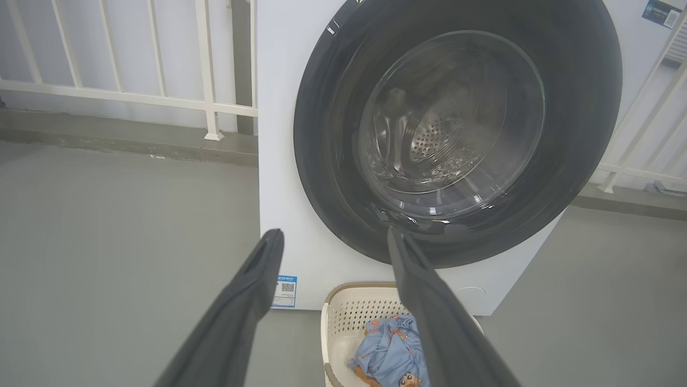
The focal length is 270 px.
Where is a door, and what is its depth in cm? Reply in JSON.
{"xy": [333, 160], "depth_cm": 39.0}
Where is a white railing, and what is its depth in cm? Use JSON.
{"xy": [134, 97], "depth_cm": 91.6}
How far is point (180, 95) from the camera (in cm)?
95.1
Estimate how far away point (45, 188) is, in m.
0.766
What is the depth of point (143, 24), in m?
0.818
